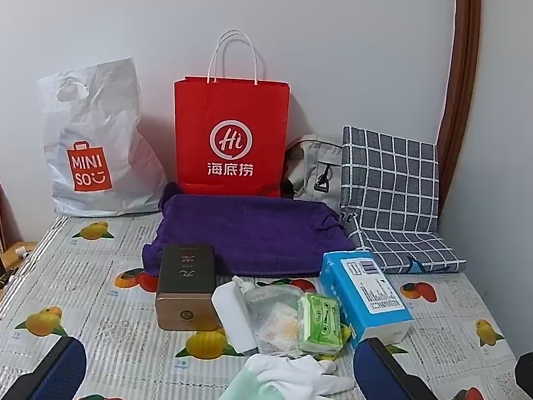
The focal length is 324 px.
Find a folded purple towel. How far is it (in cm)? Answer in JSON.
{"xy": [252, 230], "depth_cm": 63.4}
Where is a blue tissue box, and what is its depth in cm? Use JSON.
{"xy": [365, 296], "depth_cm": 41.8}
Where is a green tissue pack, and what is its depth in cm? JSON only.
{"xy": [319, 323], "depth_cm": 37.5}
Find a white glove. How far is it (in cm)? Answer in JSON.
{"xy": [309, 387], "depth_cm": 32.4}
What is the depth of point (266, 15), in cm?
57.6
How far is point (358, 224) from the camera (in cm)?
63.0
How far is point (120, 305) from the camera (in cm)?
46.6
